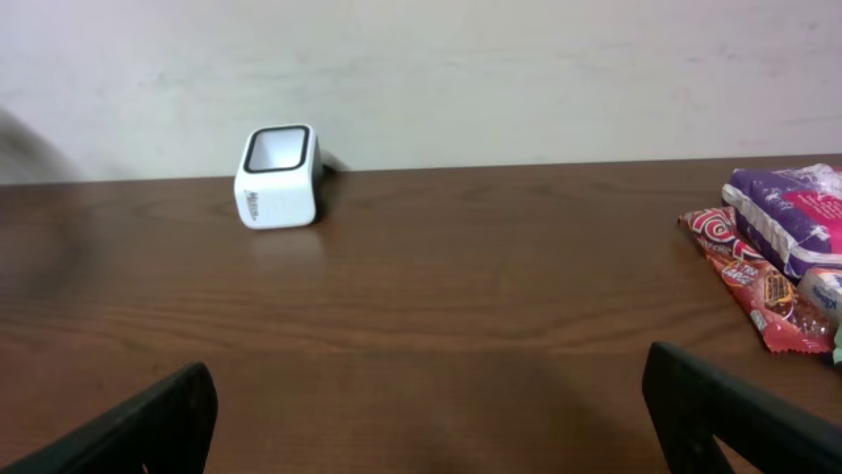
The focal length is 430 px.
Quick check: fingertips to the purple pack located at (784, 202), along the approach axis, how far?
0.263m
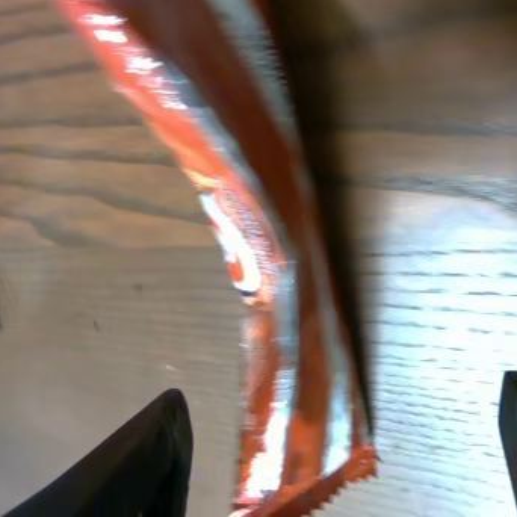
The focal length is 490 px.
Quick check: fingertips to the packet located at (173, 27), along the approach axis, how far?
0.033m
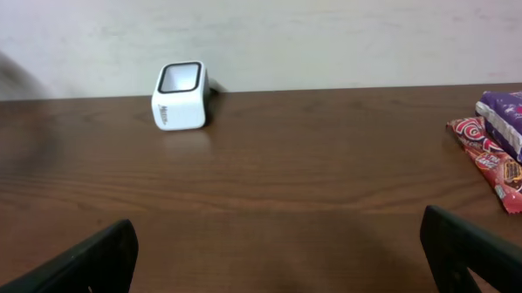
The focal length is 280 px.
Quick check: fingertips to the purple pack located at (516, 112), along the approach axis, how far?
0.263m
